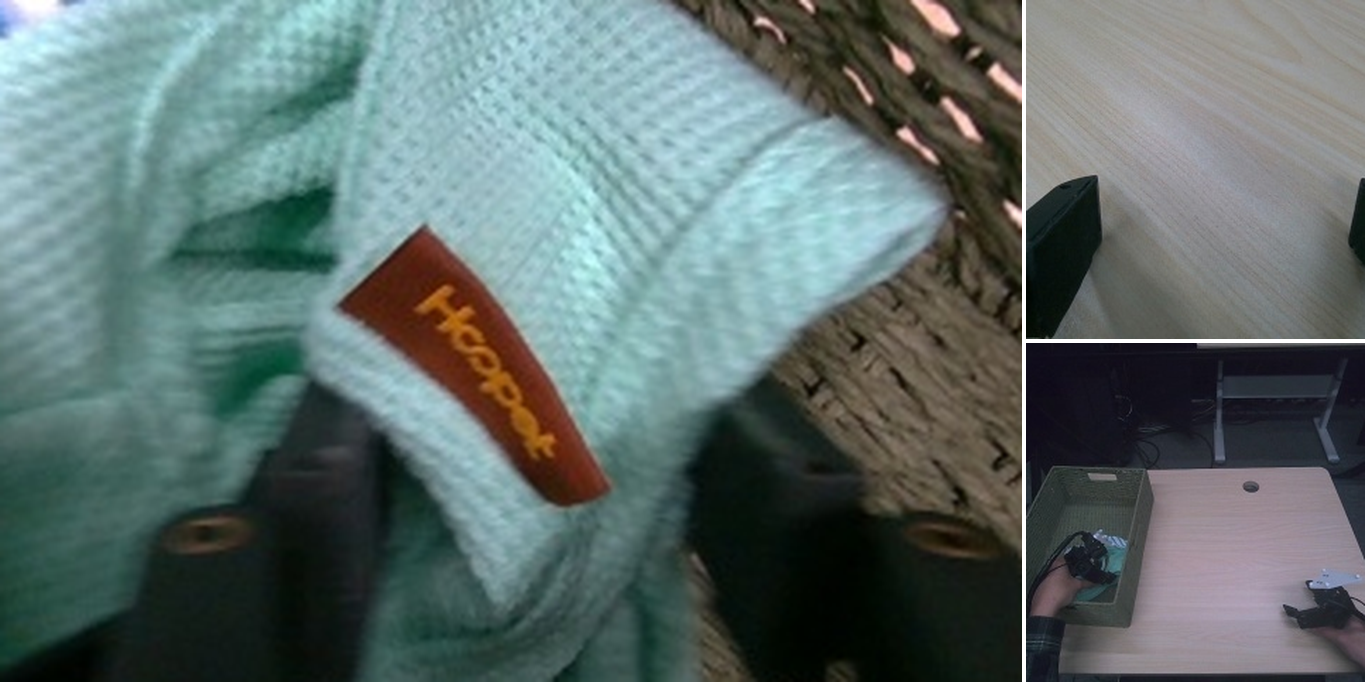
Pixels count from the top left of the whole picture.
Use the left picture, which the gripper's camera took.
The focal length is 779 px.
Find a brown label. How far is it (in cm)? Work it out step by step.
Position in the image: (477, 370)
Endpoints: (381, 265), (606, 490)
Size in pixels = sqrt((606 - 381)^2 + (490 - 265)^2) = 318 px
Actual size: about 3.7 cm
Distance = focal length * actual size / size in pixels = 779 * 3.7 / 318 = 9.1 cm
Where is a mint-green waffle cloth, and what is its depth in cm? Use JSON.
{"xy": [560, 127], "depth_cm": 9.4}
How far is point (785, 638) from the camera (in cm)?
7.7
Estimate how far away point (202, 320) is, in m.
0.103
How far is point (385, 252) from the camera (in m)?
0.092
